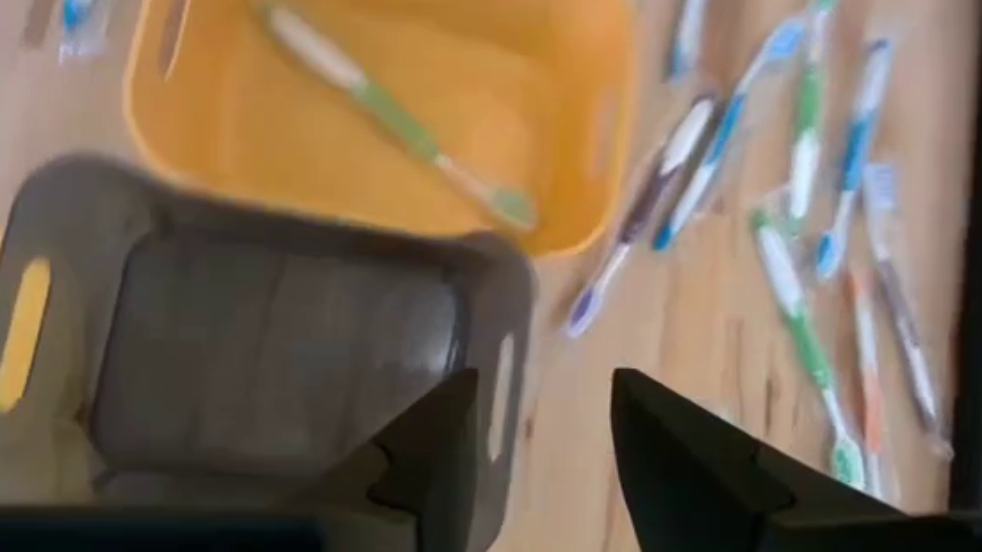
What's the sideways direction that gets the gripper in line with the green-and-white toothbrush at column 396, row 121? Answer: Left.
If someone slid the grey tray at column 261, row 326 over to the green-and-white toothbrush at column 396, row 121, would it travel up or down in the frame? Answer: Up.
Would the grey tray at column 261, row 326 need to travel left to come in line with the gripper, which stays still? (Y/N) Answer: N.
